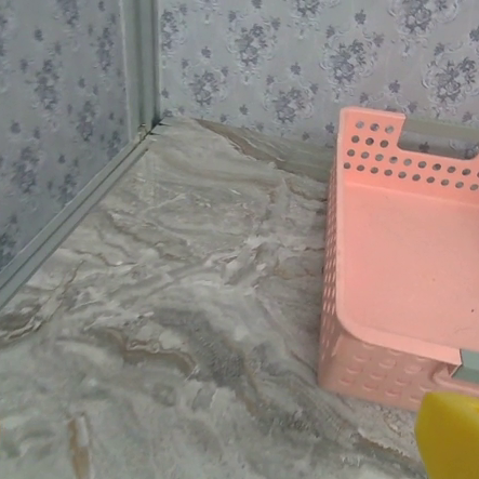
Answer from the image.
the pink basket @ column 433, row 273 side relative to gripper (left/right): Right.
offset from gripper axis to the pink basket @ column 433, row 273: Right 21 cm, down 10 cm.
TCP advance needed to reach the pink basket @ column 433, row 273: 27 cm.
